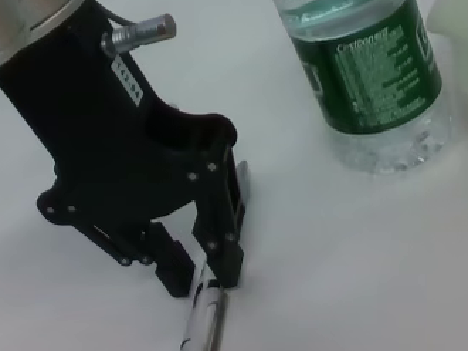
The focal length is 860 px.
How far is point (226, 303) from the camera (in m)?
0.381
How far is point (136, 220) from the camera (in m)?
0.356
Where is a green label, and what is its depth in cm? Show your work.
Pixel: (376, 77)
Edges: (315, 93), (432, 50)
Apparent size = √((432 − 315)² + (93 − 50)²) = 125 px
Actual size ≈ 5.6 cm
Distance from the camera = focal length × actual size / apparent size = 860 × 5.6 / 125 = 38.5 cm
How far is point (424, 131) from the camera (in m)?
0.398
